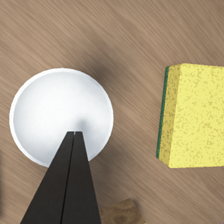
[INFO] forward reach from the fingertips to the sponge near (196, 115) (cm): 5.2
[INFO] the bowl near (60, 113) approach depth from the jaw tips (cm): 5.4
